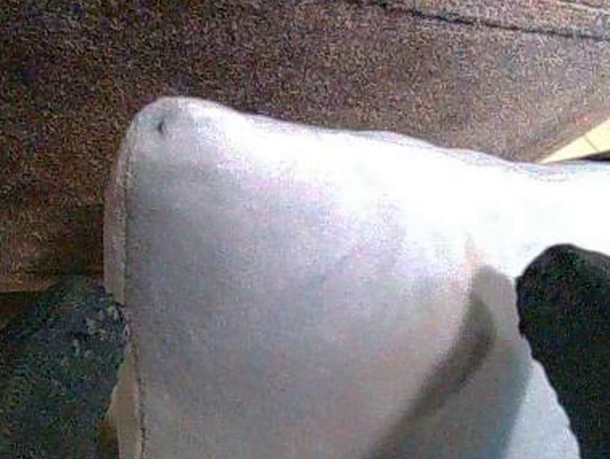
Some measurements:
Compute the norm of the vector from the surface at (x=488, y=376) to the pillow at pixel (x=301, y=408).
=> 1.3 inches.
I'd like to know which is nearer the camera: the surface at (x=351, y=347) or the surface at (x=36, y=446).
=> The surface at (x=36, y=446).
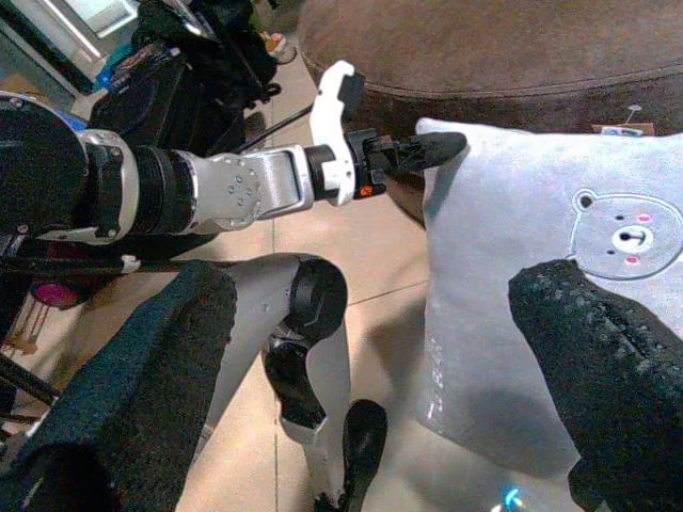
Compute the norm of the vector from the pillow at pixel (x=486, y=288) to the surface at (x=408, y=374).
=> 12.8 inches.
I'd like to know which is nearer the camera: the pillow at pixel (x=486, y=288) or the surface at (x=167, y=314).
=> The surface at (x=167, y=314).
